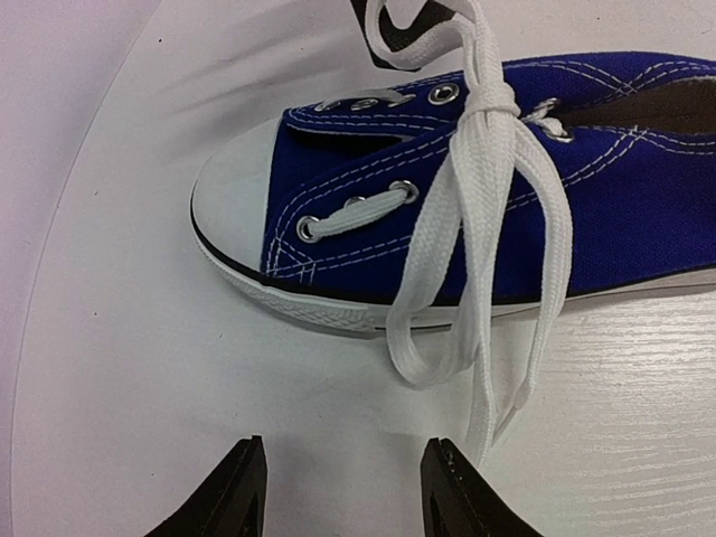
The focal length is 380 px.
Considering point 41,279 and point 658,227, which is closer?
point 658,227

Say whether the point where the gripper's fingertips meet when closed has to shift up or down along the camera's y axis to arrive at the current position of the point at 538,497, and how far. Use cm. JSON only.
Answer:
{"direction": "down", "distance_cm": 2.8}

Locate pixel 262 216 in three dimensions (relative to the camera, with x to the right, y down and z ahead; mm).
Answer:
(-31, -16, 134)

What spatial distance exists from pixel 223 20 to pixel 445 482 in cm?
38.5

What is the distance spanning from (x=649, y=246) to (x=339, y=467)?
0.13 m

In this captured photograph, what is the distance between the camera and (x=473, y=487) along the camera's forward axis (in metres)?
0.07

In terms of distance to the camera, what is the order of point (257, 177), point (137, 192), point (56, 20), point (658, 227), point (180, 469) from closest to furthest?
point (658, 227)
point (257, 177)
point (180, 469)
point (137, 192)
point (56, 20)

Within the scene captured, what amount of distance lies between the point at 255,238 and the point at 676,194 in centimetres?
13.9

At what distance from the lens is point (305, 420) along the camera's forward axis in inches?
5.72

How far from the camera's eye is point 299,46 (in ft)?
0.75

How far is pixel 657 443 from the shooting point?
8.9cm

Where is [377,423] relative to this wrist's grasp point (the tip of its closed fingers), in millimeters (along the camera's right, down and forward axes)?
(11, 8, 40)

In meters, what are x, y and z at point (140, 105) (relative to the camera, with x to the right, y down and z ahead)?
(-0.200, -0.150, 0.309)

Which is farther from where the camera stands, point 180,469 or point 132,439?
point 132,439

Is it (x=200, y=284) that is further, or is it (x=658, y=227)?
(x=200, y=284)

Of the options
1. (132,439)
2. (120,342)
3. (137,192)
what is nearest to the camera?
(132,439)

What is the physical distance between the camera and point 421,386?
0.13m

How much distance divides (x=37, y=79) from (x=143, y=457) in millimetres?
447

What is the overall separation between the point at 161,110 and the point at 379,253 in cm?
26.7

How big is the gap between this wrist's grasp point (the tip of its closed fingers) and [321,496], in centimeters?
5.7

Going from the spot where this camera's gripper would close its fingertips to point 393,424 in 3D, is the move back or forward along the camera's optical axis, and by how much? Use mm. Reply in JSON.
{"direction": "forward", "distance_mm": 37}

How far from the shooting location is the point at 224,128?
9.09 inches

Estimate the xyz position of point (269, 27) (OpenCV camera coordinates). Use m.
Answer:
(-0.062, -0.184, 0.256)

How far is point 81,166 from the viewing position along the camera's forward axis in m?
0.33

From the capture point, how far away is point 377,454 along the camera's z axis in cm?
12.9

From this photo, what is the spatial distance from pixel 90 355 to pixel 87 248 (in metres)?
0.09

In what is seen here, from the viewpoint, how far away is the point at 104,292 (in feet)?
0.77
